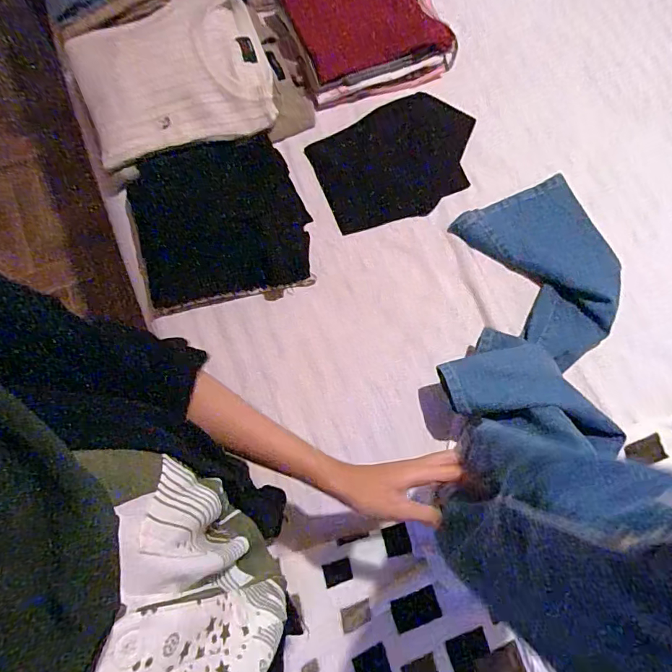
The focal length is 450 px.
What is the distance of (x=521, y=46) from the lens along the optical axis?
787 millimetres

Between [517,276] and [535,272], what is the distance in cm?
2.6

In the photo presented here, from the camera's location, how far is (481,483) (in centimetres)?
40.1

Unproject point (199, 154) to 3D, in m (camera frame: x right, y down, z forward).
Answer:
(-0.208, -0.276, 0.685)

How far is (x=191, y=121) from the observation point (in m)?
0.674

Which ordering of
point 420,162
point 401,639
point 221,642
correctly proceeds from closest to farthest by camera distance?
point 221,642 < point 401,639 < point 420,162

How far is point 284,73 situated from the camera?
28.59 inches

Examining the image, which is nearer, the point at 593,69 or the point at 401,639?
the point at 401,639

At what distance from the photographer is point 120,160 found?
66.6 centimetres

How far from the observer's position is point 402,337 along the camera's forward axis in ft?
2.119

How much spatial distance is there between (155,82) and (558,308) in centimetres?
67.4

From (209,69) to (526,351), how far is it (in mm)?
605

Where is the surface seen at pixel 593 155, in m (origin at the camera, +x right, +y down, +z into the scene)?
(0.443, -0.310, 0.773)

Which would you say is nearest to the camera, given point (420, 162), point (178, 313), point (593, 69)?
point (178, 313)

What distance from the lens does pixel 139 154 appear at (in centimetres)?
66.8

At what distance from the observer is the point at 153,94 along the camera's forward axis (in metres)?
0.658

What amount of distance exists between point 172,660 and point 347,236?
57.7 centimetres

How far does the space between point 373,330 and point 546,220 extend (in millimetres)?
315

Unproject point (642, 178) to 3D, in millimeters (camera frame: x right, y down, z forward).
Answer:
(519, -266, 762)

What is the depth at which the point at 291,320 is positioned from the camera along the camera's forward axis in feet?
2.140

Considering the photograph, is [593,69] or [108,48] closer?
[108,48]

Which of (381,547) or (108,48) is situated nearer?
(381,547)

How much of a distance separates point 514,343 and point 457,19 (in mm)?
598
